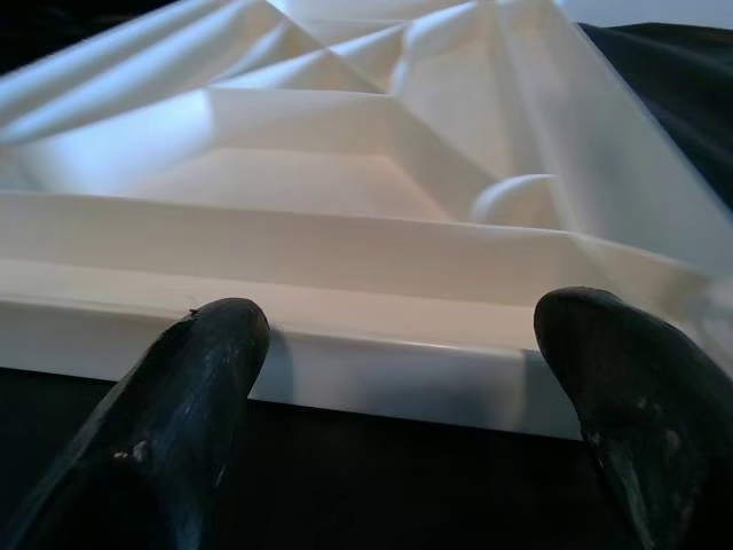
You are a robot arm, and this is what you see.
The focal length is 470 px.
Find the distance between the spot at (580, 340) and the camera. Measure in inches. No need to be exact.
About 3 in.
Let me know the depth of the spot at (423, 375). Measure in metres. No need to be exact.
About 0.11 m.
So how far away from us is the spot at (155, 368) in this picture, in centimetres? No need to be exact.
About 7 cm.
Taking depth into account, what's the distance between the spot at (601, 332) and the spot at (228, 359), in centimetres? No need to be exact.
About 6 cm.
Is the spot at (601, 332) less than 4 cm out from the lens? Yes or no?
No.
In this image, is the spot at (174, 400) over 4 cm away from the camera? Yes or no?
Yes.
